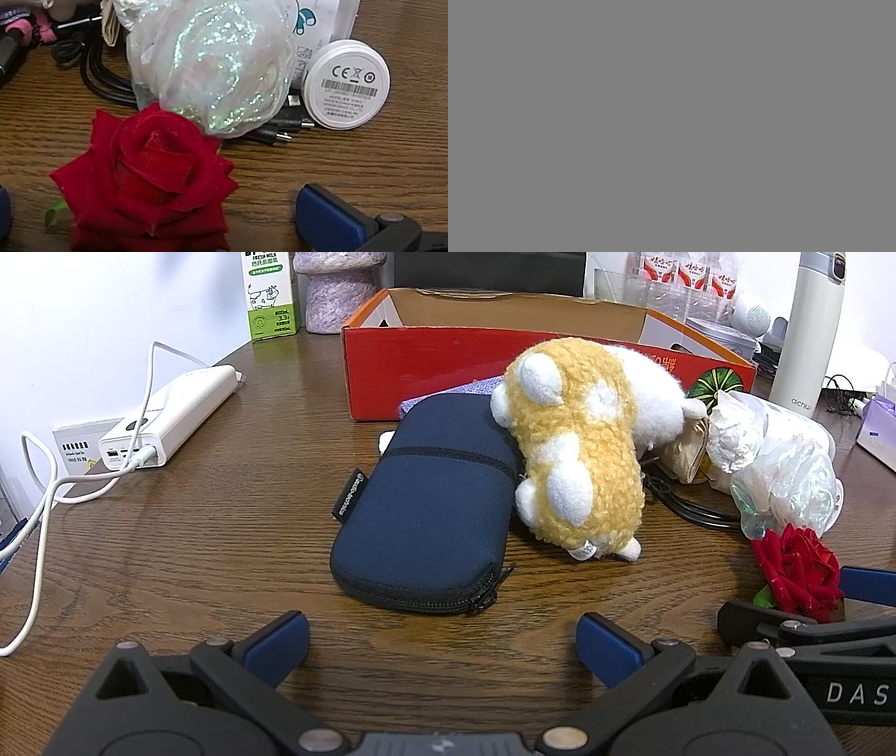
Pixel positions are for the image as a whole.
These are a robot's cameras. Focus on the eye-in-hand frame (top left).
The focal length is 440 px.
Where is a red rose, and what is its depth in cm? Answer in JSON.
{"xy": [152, 189], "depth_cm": 11.5}
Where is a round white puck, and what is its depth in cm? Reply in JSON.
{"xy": [349, 83], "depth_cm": 17.5}
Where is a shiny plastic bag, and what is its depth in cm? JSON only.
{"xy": [214, 51], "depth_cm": 13.3}
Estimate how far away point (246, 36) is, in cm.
13.1
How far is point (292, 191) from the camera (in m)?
0.16
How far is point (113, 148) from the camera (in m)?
0.12
